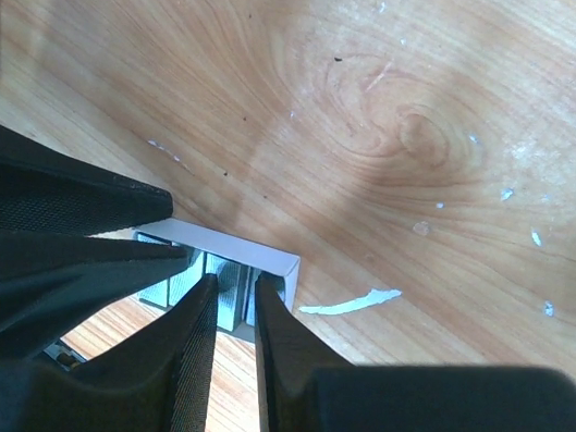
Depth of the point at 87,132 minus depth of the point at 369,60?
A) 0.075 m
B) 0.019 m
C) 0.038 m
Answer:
C
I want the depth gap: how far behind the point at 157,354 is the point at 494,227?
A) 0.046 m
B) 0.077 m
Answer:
A
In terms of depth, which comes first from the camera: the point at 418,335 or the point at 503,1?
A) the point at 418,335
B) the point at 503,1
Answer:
B
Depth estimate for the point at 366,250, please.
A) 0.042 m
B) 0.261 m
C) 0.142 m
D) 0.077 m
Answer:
C
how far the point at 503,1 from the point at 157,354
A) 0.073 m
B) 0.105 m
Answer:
B
